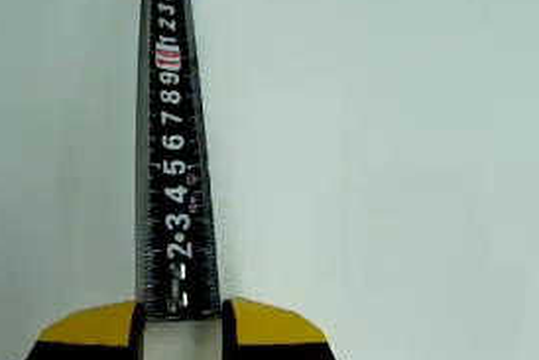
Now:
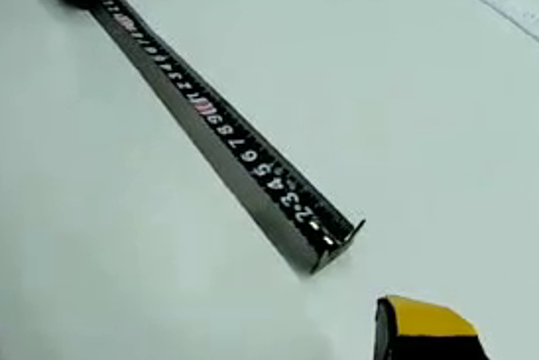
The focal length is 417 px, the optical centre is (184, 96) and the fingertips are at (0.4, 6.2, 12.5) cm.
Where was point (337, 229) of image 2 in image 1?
[201, 293]
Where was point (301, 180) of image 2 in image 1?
[207, 207]
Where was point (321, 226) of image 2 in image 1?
[186, 277]
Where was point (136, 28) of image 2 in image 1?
out of view
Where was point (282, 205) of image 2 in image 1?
[162, 225]
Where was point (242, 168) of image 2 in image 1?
[150, 155]
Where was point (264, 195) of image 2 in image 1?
[149, 202]
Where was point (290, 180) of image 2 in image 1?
[196, 198]
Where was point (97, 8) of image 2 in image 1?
out of view
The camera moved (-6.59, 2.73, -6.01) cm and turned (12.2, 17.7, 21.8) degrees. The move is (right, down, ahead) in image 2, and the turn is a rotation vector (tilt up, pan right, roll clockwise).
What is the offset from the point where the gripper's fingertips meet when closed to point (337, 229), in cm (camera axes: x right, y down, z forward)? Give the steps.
In image 1: (201, 293)
Lens distortion: large, but it mostly cancels out here
With the camera's turn undone = (201, 293) rotated by (-12.2, -17.7, -21.8) degrees = (169, 417)
Parallax in y = 417 - 229 = 188 px
Pixels from centre = 417 - 96 = 321 px
Depth = (focal length * move down - pixels from centre * move ahead) / parallax = (417 * 2.73 - 321 * (-6.01)) / 188 = (1138.41 - (-1929.21)) / 188 = 3067.62 / 188 = 16.3 cm
Right of the camera ~ 6.5 cm
Down from the camera ~ 5.6 cm
From the fingertips = (right, down, depth) - fingertips = (6.5, 5.6, 16.3) - (0.4, 6.2, 12.5) = (6.1, -0.6, 3.8) cm
Between the fingers? no
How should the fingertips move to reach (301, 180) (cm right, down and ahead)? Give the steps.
In image 1: (207, 207)
Lens distortion: small
With the camera's turn undone = (207, 207) rotated by (-12.2, -17.7, -21.8) degrees = (138, 317)
Parallax in x = 138 - 301 = -163 px
Pixels from centre = 138 - 184 = -46 px
Depth = (focal length * move right - pixels from centre * move ahead) / parallax = (417 * (-6.59) - (-46) * (-6.01)) / (-163) = (-2748.03 - 276.46) / (-163) = -3024.49 / (-163) = 18.6 cm
Right of the camera ~ 5.4 cm
Down from the camera ~ 3.9 cm
From the fingertips = (right, down, depth) - fingertips = (5.4, 3.9, 18.6) - (0.4, 6.2, 12.5) = (5.0, -2.3, 6.1) cm
Between the fingers? no
